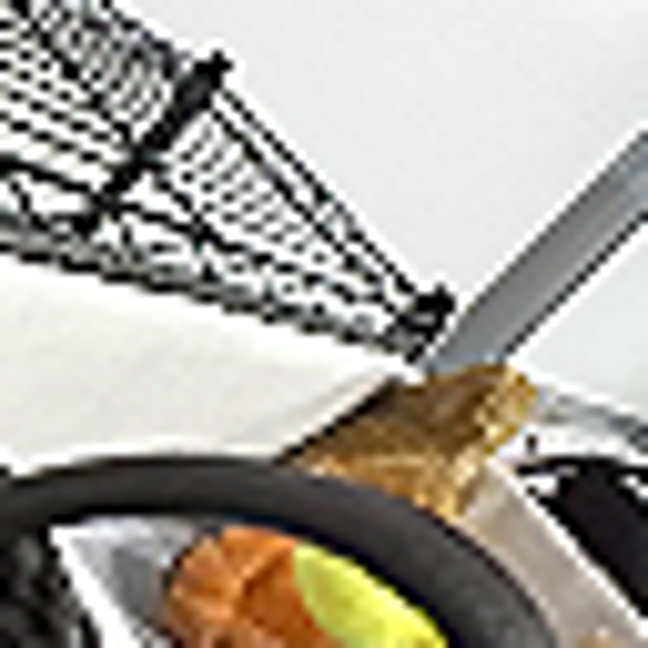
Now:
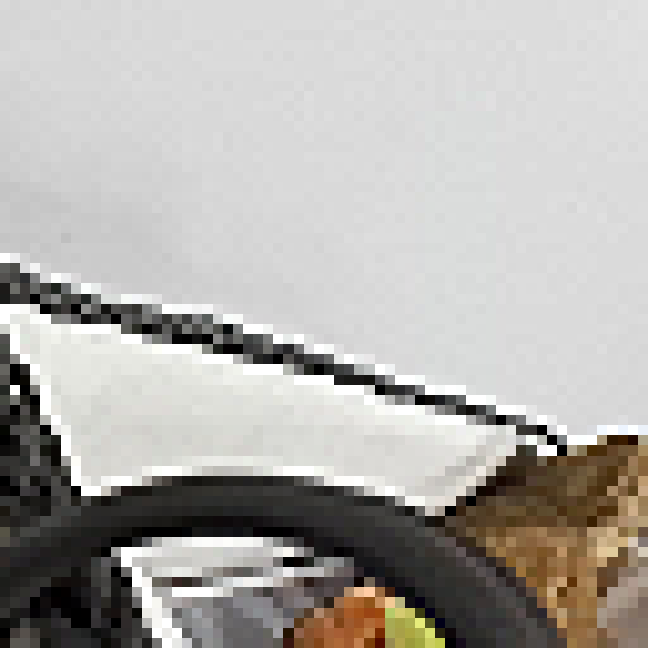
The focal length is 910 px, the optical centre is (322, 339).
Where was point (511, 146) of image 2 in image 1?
out of view
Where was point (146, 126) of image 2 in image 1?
out of view
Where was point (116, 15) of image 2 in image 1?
out of view
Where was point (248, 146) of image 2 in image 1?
out of view
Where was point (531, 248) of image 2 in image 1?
out of view
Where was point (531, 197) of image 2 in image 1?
out of view
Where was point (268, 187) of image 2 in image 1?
out of view
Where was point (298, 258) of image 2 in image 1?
out of view
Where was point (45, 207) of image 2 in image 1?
out of view
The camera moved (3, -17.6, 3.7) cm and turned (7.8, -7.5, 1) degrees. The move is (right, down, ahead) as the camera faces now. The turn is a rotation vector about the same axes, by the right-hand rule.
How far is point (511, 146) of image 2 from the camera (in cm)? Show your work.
In image 1: out of view, so can't triangulate
Depth by eye ≈ 73.8 cm
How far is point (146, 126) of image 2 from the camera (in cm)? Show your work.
In image 1: out of view, so can't triangulate
Depth by eye ≈ 53.7 cm
